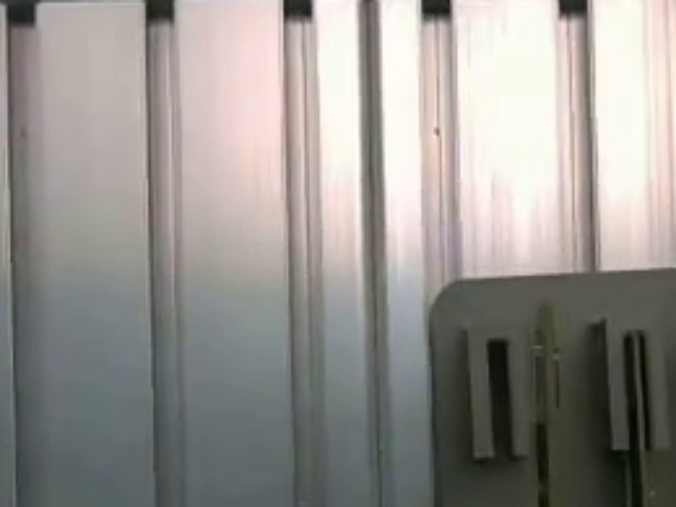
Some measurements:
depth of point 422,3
I'd estimate 309 millimeters.
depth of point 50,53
I'd estimate 316 millimeters.
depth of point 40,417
I'd estimate 301 millimeters.
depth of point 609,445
I'd estimate 254 millimeters.
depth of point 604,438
I'd estimate 274 millimeters.
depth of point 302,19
I'd estimate 315 millimeters.
